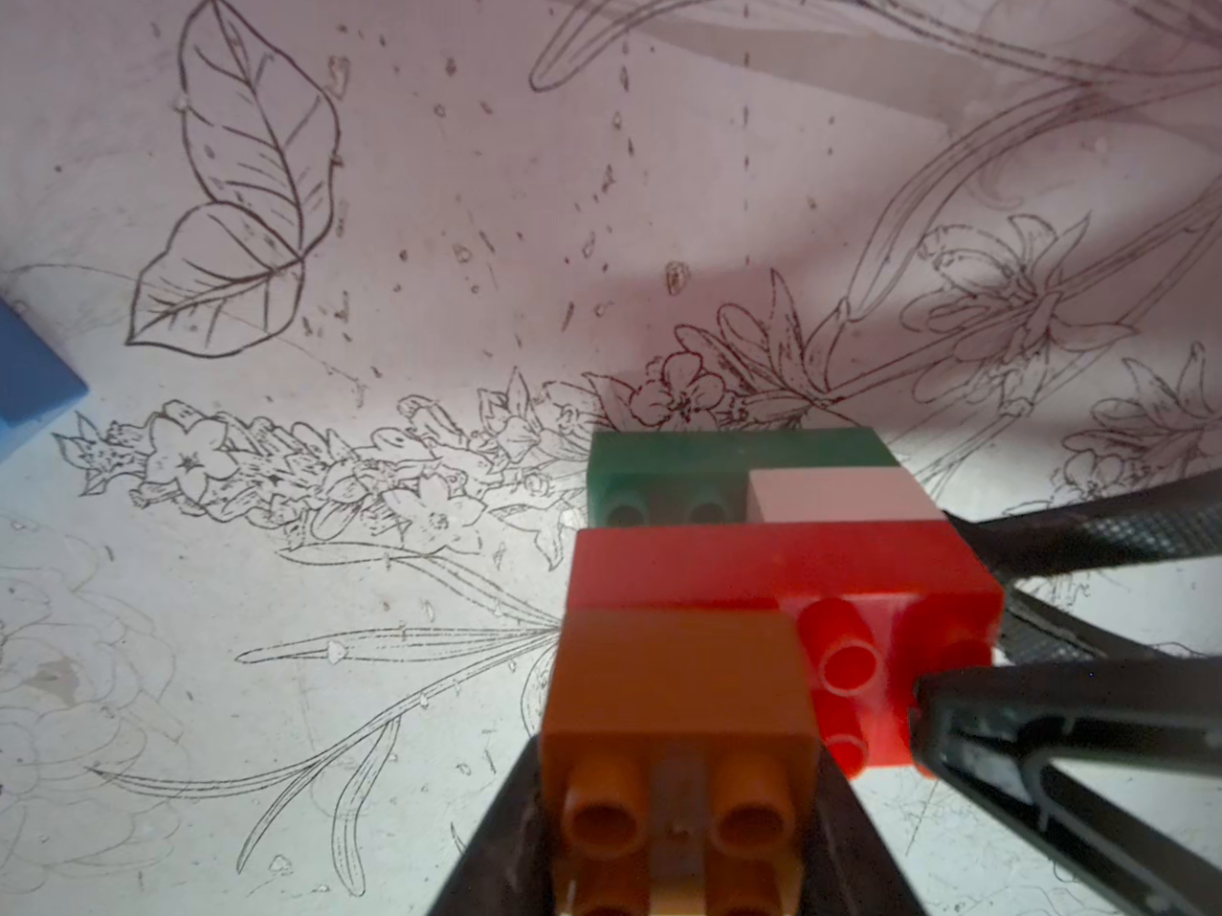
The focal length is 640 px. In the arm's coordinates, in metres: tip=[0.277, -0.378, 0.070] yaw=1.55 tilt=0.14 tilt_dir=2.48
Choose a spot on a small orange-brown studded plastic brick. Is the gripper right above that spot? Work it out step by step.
Small orange-brown studded plastic brick: pixel (682, 734)
Going straight down, the gripper lands at: (683, 776)
Gap right in the picture ≈ -0.001 m
Gap up in the picture ≈ 0.024 m
Picture right, in the arm's axes = (cos(yaw), sin(yaw)) = (cos(1.55), sin(1.55)) = (0.021, 1.000)
Picture up, in the arm's axes = (-sin(yaw), cos(yaw)) = (-1.000, 0.021)
Move = gap right × picture right + gap up × picture up = -0.001 × (0.021, 1.000) + 0.024 × (-1.000, 0.021) = (-0.024, 0.000) m
Goal = tip + move = (0.277, -0.378) + (-0.024, 0.000) = (0.253, -0.378) m
Distance to move = √((-0.024)² + 0.000²) = 0.024 m
Lined up (within 0.02 m)? 0.024 ≥ 0.02, so no
